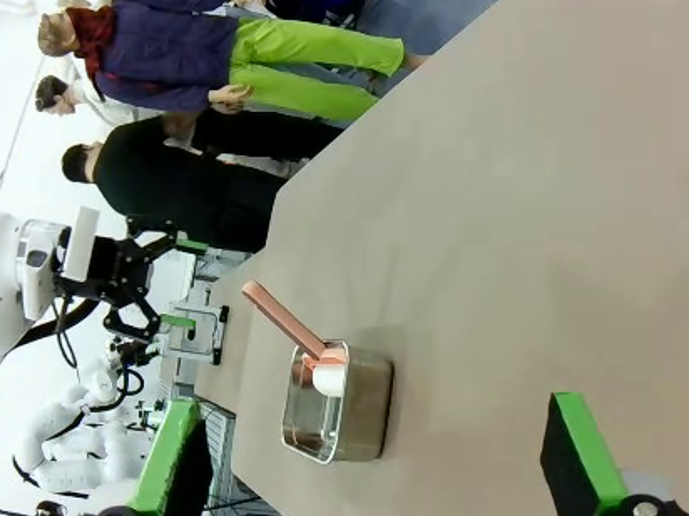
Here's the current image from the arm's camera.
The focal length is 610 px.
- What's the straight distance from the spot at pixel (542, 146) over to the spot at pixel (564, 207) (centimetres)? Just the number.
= 6.6
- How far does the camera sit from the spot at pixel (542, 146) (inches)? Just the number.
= 18.2
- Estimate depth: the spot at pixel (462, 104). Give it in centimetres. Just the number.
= 60.5
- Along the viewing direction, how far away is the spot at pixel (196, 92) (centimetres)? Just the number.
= 224.6
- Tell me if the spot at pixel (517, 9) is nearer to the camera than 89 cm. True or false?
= true
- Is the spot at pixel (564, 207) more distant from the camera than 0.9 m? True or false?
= false
